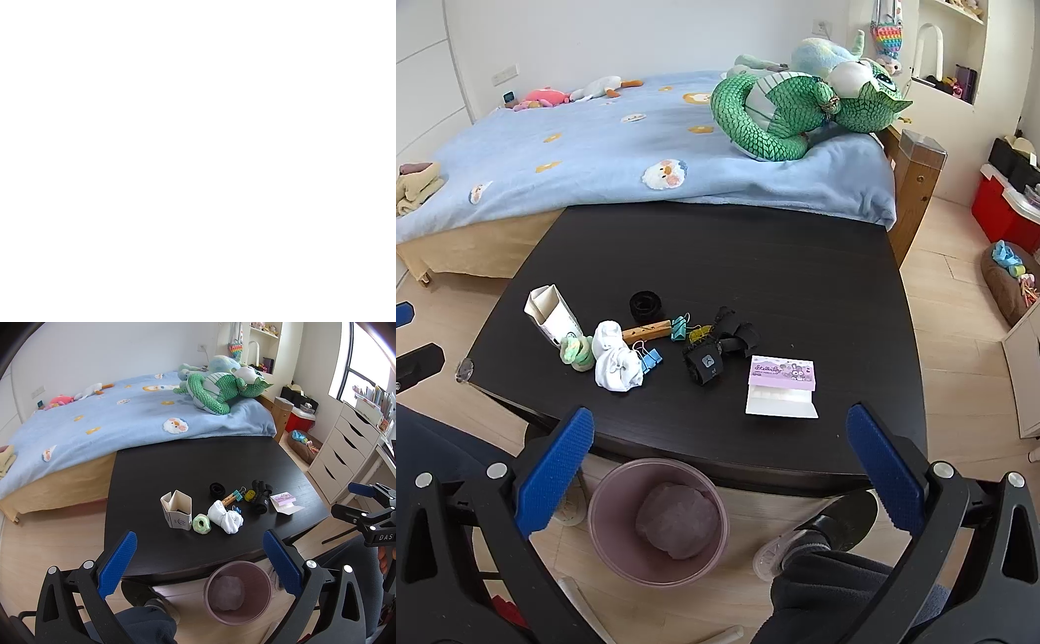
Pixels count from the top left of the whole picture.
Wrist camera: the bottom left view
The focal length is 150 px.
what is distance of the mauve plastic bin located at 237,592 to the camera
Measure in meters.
0.499 m
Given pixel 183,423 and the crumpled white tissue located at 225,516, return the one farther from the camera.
pixel 183,423
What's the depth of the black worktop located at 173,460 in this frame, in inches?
16.5 in
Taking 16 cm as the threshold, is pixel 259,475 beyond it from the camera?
yes
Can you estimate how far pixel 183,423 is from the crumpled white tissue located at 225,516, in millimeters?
351 mm
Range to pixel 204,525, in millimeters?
271 mm
